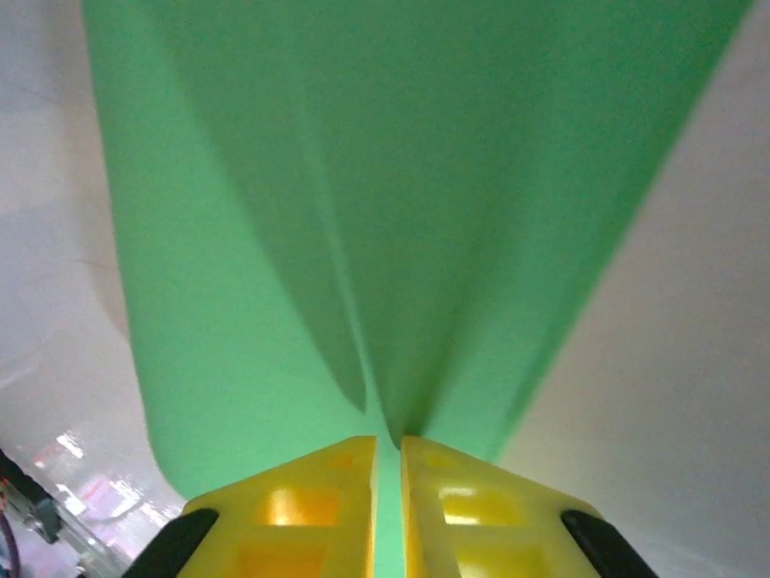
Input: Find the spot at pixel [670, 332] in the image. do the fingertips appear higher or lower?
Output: Lower
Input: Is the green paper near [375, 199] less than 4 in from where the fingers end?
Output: Yep
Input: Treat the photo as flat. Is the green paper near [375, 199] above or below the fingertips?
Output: Above
